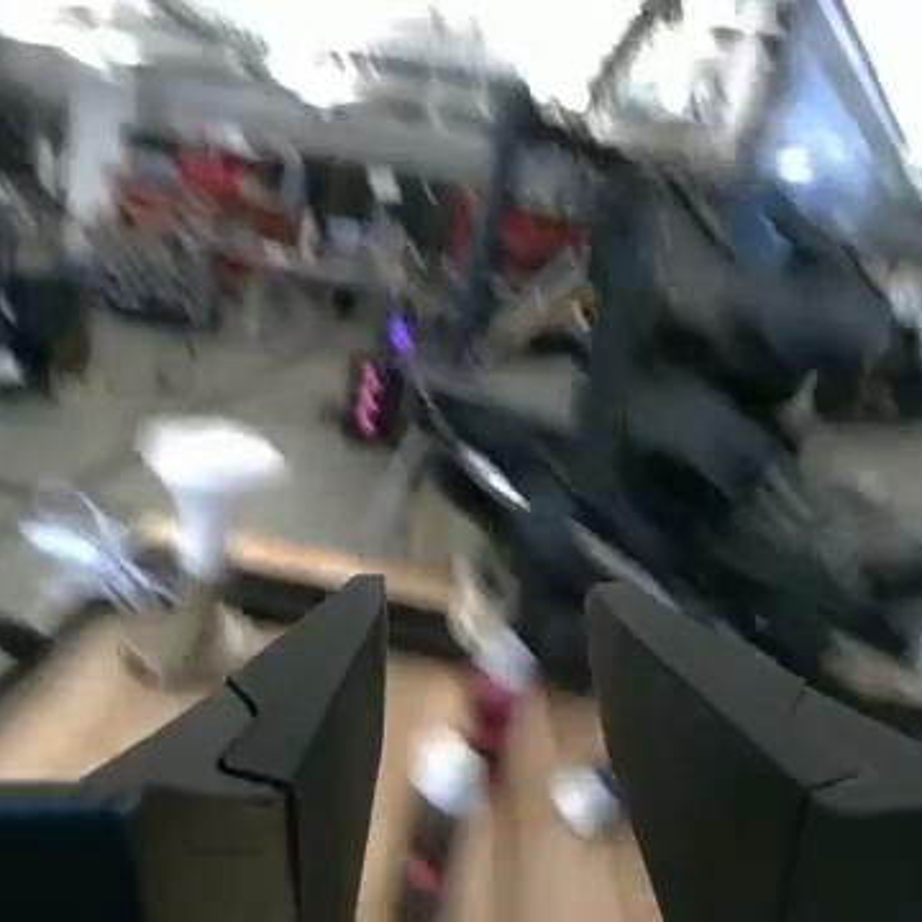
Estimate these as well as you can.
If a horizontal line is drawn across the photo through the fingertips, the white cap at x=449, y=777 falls below it.
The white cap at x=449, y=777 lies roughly 31.3 centimetres from the fingertips.
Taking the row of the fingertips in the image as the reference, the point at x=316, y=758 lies below it.
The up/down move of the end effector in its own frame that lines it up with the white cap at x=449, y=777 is 21.8 centimetres down.
